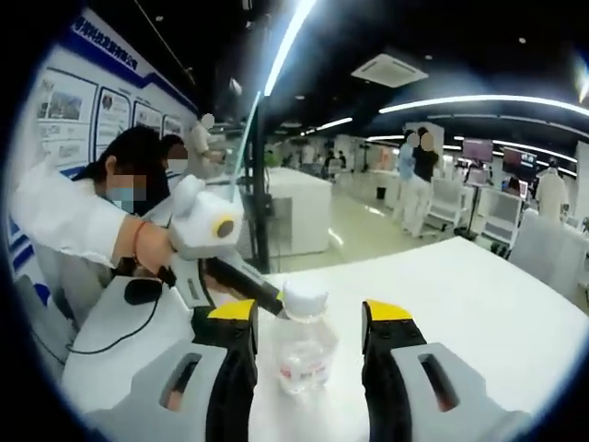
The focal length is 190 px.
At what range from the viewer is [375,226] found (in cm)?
302.1

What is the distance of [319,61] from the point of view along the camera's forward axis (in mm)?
2556

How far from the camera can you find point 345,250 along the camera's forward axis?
7.247 feet

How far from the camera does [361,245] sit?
2.364m

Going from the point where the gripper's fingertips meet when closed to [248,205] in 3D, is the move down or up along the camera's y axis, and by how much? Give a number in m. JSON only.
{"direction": "up", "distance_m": 0.082}

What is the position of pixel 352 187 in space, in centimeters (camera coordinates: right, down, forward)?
(124.3, -72.6, 493.5)

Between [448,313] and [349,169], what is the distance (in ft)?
17.093

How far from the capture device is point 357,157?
510.6cm

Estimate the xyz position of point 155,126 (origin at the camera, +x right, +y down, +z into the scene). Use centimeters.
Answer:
(-235.5, -139.0, 213.3)

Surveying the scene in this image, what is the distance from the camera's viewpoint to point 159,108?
7.058 feet

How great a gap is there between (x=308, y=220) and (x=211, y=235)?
68.14 inches

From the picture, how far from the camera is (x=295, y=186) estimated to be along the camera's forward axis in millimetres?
1763

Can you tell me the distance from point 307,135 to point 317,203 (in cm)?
360.2

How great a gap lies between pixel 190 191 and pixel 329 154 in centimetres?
521.6

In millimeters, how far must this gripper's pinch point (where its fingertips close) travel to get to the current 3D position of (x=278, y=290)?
119

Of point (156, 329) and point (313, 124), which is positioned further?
point (313, 124)

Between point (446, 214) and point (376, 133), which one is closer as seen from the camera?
point (446, 214)

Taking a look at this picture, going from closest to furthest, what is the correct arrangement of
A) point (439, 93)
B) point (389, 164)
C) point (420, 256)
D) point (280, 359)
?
point (280, 359) < point (420, 256) < point (439, 93) < point (389, 164)

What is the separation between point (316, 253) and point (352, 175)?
3.431 meters

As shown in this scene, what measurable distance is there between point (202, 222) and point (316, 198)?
1698mm

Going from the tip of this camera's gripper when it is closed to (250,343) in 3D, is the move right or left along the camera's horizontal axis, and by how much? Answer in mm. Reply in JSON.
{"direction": "left", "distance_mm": 35}

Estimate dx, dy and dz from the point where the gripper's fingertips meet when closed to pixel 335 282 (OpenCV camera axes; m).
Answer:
(0.056, 0.093, 0.282)

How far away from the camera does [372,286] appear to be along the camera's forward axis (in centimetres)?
38.8

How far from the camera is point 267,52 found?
2.182m

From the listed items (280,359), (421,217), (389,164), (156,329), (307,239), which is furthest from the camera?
(389,164)

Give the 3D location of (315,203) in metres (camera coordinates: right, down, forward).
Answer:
(0.096, -0.108, 1.864)
